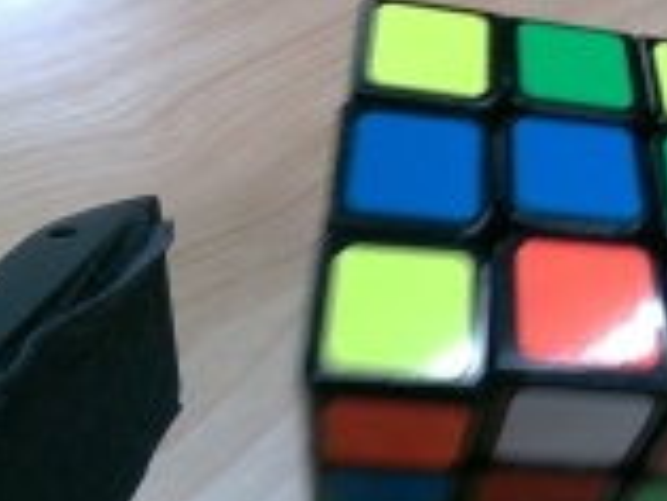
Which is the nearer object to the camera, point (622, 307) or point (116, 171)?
point (622, 307)

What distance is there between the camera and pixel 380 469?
105mm

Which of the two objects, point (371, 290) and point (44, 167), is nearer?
point (371, 290)

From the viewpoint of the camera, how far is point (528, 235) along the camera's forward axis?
0.277ft

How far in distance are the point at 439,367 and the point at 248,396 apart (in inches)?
2.63

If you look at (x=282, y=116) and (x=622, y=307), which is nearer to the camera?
(x=622, y=307)

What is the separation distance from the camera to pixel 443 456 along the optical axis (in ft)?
0.330

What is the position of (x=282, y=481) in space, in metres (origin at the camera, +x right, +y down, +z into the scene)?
(-0.007, 0.035, 0.142)

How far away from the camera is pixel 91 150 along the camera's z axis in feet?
0.590

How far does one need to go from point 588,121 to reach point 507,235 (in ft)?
0.092

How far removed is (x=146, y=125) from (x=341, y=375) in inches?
4.42

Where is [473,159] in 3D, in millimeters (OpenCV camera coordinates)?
(14, -9, 90)

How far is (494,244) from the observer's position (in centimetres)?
8.5

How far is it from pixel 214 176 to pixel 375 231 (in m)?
0.096

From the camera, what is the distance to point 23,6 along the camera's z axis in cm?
20.3

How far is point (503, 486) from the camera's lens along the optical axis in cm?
10.6

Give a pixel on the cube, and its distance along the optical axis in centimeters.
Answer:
[567, 273], 8.7 centimeters

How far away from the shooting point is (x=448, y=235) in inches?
3.33
